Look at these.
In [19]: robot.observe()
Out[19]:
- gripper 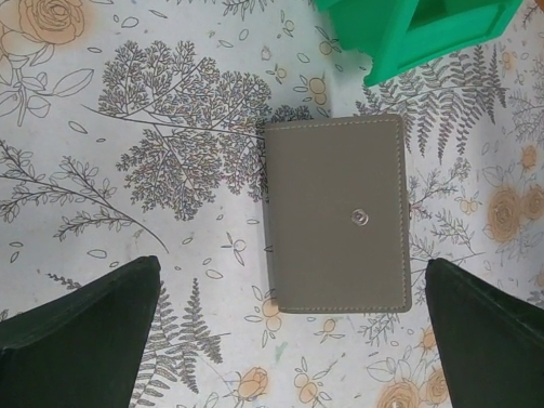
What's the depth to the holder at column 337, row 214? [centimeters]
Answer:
about 24.5 centimeters
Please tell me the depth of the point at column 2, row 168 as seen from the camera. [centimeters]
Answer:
about 20.7 centimeters
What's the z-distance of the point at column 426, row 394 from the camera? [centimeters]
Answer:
about 32.6 centimeters
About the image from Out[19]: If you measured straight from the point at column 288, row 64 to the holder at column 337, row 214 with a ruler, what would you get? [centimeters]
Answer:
about 9.3 centimeters
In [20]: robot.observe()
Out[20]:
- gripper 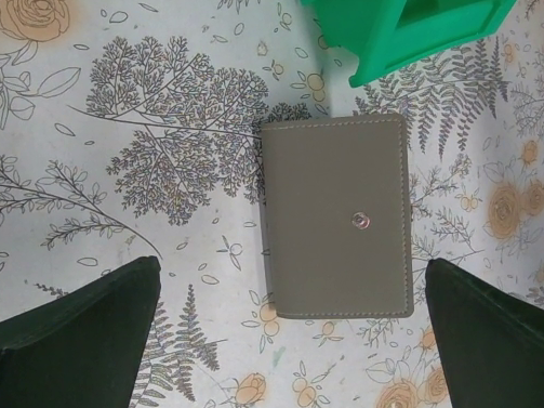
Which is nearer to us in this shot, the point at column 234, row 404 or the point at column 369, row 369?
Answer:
the point at column 234, row 404
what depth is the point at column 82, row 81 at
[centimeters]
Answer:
about 21.1 centimeters
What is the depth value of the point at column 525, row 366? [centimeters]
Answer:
about 8.2 centimeters
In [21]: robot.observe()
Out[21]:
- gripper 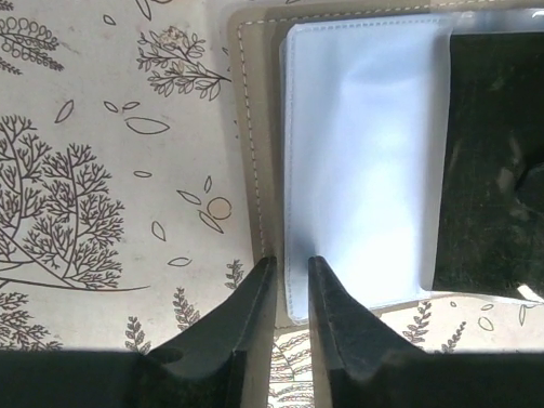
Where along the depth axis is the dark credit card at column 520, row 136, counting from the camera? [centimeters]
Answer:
about 13.3 centimeters
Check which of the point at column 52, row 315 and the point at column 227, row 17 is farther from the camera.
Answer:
the point at column 52, row 315
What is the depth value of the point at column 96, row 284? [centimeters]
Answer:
about 14.5 centimeters
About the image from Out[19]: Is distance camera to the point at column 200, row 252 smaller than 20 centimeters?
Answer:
no
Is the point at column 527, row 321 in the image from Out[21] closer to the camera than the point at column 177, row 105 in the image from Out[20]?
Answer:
yes
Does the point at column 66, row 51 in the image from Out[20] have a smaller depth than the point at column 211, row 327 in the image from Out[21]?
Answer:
no
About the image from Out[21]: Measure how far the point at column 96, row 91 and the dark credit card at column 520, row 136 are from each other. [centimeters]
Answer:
about 12.1 centimeters
